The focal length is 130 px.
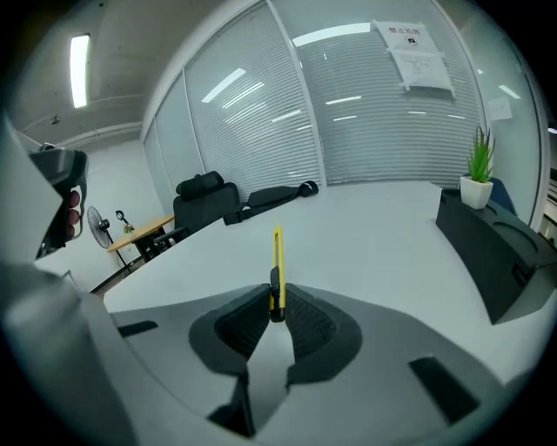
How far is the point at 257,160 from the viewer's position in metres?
0.87

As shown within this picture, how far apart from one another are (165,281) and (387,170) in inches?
38.34

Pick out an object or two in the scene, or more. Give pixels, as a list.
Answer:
- knife (276, 258)

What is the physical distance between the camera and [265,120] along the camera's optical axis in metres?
0.71

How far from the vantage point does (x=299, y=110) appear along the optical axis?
603 millimetres

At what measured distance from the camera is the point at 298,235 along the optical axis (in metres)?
0.31

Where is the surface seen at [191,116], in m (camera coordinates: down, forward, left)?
(-1.024, 0.934, 0.843)

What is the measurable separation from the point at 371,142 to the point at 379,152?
0.06m

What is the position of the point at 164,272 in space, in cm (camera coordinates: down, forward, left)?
(13.8, 27.5, 31.0)

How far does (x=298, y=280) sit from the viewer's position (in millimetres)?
187

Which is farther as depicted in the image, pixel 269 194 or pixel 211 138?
pixel 211 138

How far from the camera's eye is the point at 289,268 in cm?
21.7

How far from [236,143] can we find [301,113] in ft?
1.70

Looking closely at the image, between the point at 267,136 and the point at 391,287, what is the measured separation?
36.08 inches

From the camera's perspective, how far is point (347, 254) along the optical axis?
0.21m

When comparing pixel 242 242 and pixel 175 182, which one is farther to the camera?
pixel 175 182

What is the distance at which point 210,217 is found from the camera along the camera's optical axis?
0.95m

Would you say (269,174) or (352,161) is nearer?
(352,161)
